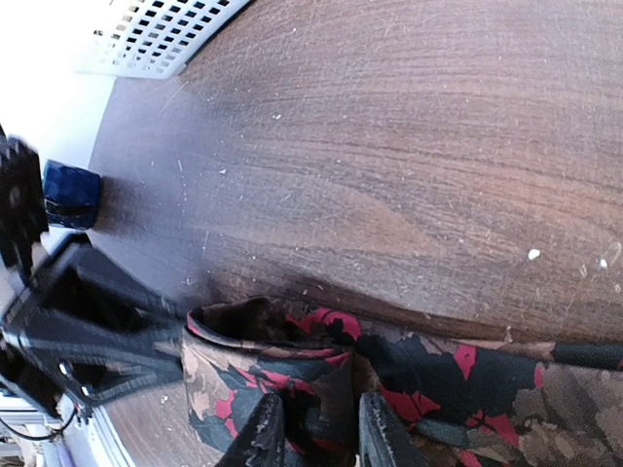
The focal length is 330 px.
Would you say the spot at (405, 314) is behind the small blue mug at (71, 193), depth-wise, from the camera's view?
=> no
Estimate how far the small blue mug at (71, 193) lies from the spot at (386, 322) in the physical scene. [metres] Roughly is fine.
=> 0.41m
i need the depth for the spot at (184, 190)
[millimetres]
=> 213mm
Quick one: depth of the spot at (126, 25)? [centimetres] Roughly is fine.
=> 18cm
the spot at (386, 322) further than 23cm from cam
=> no
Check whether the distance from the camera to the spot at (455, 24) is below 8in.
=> yes
